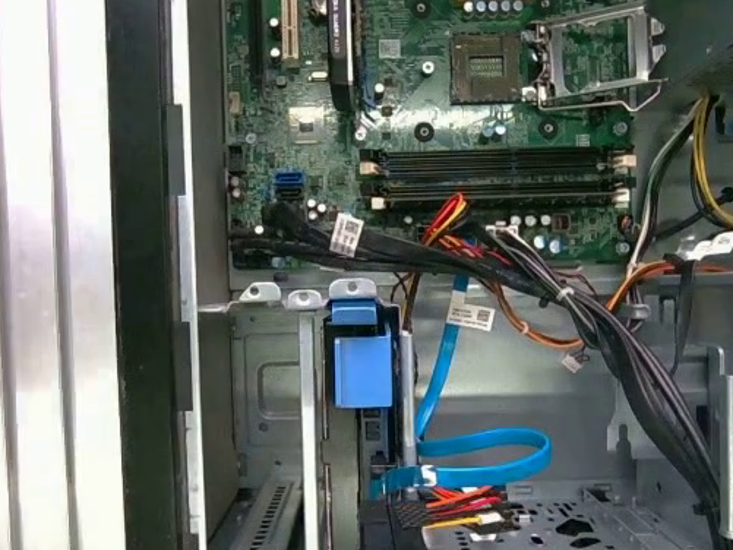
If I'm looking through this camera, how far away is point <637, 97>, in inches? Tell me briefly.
Depth: 13.5 inches.
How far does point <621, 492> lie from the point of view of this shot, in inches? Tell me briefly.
Close to 14.3 inches.
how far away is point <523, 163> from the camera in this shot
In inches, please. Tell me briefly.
It's about 13.8 inches away.
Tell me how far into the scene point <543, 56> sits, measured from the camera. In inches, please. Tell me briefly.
Close to 13.9 inches.
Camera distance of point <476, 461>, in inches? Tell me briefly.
Around 14.5 inches.
